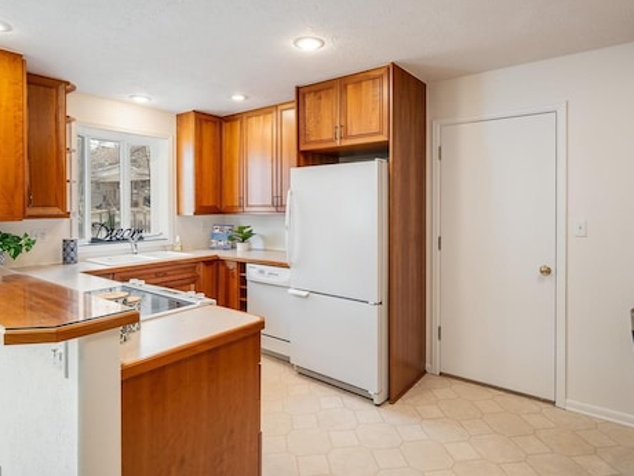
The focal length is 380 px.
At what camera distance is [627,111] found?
238cm

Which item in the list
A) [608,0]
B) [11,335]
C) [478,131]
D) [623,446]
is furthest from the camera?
[478,131]

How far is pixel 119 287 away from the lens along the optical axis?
2.28 metres

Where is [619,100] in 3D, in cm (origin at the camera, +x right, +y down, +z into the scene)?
(191, -88, 240)

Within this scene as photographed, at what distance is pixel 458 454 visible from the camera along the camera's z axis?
7.24 ft

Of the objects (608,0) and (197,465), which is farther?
(608,0)

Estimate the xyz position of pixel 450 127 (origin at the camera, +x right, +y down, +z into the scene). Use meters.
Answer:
(1.06, -0.89, 3.04)

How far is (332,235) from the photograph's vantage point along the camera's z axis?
2.87 meters

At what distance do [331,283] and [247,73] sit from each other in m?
1.71

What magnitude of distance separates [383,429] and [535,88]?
2.51 m

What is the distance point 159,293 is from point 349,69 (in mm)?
1990

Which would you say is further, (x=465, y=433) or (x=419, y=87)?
(x=419, y=87)

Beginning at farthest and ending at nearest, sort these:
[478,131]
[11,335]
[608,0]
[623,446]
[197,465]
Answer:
[478,131] > [623,446] > [608,0] > [197,465] > [11,335]

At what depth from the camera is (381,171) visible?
2.65 meters

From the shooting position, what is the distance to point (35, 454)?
1.30 metres

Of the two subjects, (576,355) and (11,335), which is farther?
(576,355)

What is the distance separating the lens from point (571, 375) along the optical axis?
267 centimetres

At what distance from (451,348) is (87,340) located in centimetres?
278

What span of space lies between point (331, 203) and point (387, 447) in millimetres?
1607

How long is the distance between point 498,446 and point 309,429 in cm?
110

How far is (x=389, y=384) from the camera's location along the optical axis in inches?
110

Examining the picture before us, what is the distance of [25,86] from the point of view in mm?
2422

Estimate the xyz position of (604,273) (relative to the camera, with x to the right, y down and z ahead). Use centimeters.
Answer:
(186, 23, 252)
